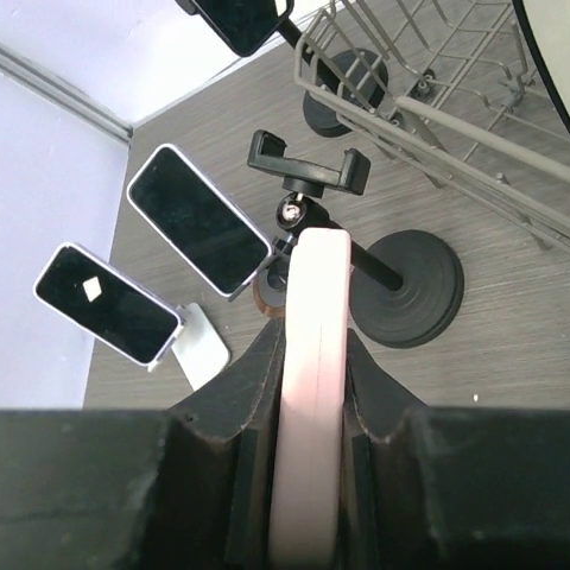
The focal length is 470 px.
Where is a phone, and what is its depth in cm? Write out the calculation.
Pixel: (196, 220)
Opposite edges: (144, 166), (253, 276)
Size in pixels = sqrt((253 - 144)^2 + (276 - 166)^2) = 155 px
Actual size: about 14.8 cm
Distance = focal length * actual size / size in pixels = 470 * 14.8 / 155 = 44.9 cm
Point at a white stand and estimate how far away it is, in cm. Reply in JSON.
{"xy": [200, 349], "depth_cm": 56.4}
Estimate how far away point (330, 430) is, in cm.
9.1
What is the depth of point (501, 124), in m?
0.428
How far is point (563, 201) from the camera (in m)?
0.377
